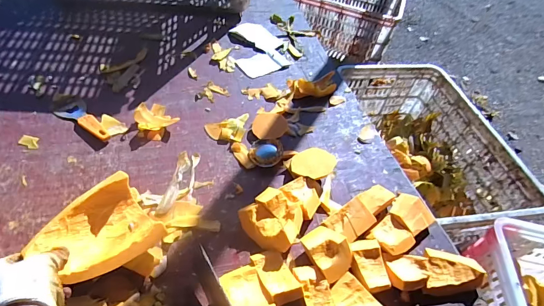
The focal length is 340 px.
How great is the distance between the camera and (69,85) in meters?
0.714

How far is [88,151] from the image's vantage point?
0.604 meters

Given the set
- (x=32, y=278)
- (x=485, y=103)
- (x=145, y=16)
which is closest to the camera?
(x=32, y=278)

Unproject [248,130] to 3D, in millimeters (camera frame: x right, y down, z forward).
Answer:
(-48, -44, 683)

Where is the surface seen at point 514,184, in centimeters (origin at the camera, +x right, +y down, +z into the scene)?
(58.8, 7.7, 85.9)

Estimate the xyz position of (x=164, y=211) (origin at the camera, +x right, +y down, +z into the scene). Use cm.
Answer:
(-17.0, 9.2, 54.0)

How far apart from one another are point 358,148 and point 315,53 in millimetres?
343

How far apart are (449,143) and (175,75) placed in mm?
816

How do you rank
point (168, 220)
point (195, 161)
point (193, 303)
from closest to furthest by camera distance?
1. point (193, 303)
2. point (168, 220)
3. point (195, 161)

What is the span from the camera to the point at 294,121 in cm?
73.5

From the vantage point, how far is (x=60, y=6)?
3.008 feet

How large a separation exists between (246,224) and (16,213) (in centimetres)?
34.7

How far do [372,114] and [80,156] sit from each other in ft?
2.997

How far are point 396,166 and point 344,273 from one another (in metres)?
0.276

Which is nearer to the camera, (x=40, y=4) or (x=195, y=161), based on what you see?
(x=195, y=161)

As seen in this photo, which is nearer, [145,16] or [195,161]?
[195,161]

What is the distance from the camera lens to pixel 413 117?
1200 mm

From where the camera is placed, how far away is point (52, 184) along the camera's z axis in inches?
21.55

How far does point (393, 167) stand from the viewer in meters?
0.690

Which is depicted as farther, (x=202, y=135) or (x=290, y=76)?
(x=290, y=76)

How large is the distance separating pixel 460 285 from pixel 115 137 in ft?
2.052

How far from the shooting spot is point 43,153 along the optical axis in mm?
587

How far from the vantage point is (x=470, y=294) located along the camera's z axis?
52.7 cm
